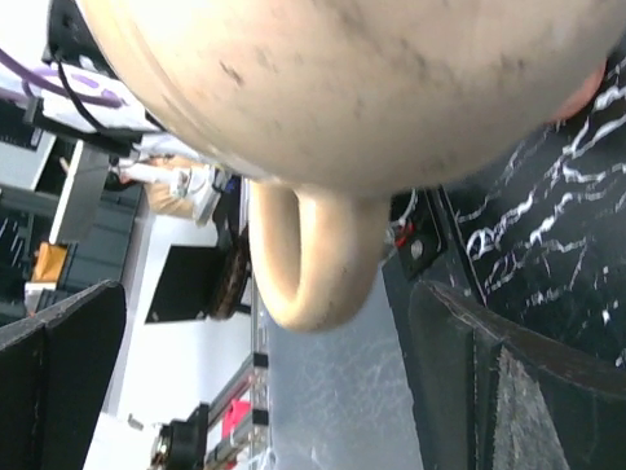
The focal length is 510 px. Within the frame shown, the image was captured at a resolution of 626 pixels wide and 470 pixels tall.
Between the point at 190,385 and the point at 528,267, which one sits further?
the point at 190,385

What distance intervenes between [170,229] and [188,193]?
125.2 cm

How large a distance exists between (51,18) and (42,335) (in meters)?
0.208

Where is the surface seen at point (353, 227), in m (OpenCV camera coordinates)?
(0.007, -0.001, 0.094)

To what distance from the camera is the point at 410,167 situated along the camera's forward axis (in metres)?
0.079

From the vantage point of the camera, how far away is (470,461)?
10.5 cm

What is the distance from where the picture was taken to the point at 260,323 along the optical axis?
1031 mm

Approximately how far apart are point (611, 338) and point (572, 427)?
34.5 centimetres

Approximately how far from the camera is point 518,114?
76 millimetres

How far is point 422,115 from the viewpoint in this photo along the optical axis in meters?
0.069

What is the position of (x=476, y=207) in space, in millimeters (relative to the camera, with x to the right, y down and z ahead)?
(168, -28, 529)

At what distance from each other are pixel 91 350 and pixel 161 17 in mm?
85

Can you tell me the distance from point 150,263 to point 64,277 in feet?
1.421

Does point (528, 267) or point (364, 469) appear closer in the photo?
point (528, 267)

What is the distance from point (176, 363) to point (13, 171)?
144.5 cm

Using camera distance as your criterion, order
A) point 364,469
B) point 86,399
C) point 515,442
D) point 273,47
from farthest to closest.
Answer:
point 364,469, point 86,399, point 515,442, point 273,47

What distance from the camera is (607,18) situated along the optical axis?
0.228 ft

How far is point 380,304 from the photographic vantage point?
25.36 inches

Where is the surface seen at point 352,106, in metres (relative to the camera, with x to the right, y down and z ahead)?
(0.005, -0.017, 0.066)

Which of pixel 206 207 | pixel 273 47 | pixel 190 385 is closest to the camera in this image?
pixel 273 47

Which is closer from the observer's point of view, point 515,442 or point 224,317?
point 515,442

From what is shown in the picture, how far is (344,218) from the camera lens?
3.65 inches

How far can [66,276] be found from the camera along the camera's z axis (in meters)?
2.584
